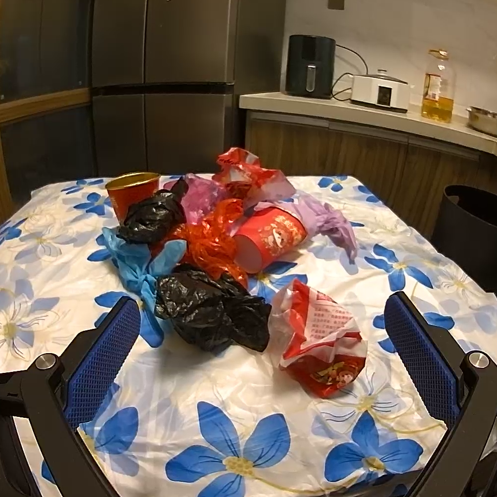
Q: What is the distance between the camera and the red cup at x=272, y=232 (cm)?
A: ~35.1 centimeters.
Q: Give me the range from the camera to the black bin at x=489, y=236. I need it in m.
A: ~0.370 meters.
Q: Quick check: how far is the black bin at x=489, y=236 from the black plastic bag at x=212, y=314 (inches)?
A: ~16.5 inches.
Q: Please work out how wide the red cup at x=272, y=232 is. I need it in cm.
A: ~6.0 centimeters.
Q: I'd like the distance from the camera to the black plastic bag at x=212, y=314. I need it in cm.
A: ~22.1 centimeters.
